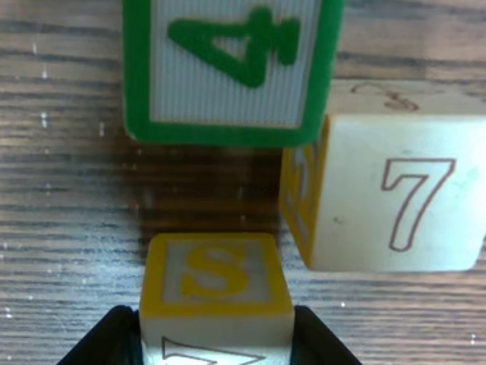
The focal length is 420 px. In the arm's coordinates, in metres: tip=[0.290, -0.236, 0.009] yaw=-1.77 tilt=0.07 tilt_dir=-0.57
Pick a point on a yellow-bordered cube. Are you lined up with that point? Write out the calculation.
Yellow-bordered cube: pixel (215, 287)
Spot straight below the gripper: (197, 329)
Gap right in the image ≈ 0.003 m
Gap up in the image ≈ 0.015 m
Image right, in the arm's axes = (cos(yaw), sin(yaw)) = (cos(-1.77), sin(-1.77)) = (-0.198, -0.980)
Image up, in the arm's axes = (-sin(yaw), cos(yaw)) = (0.980, -0.198)
Move = gap right * image right + gap up * image up = 0.003 * (-0.198, -0.980) + 0.015 * (0.980, -0.198) = (0.014, -0.006) m
Target = tip + move = (0.290, -0.236) + (0.014, -0.006) = (0.304, -0.242) m
Length of the move = sqrt(0.014^2 + (-0.006)^2) = 0.015 m
Lined up (within 0.02 m)? 0.015 < 0.02, so yes
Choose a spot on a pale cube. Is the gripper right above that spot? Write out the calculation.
Pale cube: pixel (411, 195)
Spot straight below the gripper: (197, 329)
Gap right in the image ≈ 0.034 m
Gap up in the image ≈ 0.040 m
Image right, in the arm's axes = (cos(yaw), sin(yaw)) = (cos(-1.77), sin(-1.77)) = (-0.198, -0.980)
Image up, in the arm's axes = (-sin(yaw), cos(yaw)) = (0.980, -0.198)
Move = gap right * image right + gap up * image up = 0.034 * (-0.198, -0.980) + 0.040 * (0.980, -0.198) = (0.032, -0.041) m
Target = tip + move = (0.290, -0.236) + (0.032, -0.041) = (0.322, -0.277) m
Length of the move = sqrt(0.032^2 + (-0.041)^2) = 0.052 m
Lined up (within 0.02 m)? 0.052 >= 0.02, so no
